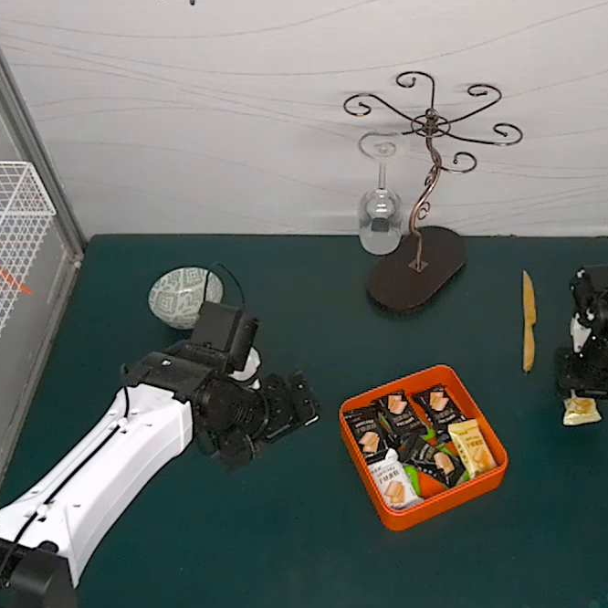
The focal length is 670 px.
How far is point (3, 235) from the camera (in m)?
0.717
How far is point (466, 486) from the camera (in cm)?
89.3
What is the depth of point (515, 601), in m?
0.832
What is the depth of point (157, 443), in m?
0.554
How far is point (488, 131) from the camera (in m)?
0.924
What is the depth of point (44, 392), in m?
1.047
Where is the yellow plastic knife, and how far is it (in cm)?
(529, 301), 114.4 cm
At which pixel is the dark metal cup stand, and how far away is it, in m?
(424, 258), 1.166 m
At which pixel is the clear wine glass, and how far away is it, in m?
(378, 218), 0.994 m
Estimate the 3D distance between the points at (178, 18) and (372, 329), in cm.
56.3
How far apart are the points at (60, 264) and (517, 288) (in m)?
0.835
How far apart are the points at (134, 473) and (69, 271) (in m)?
0.832
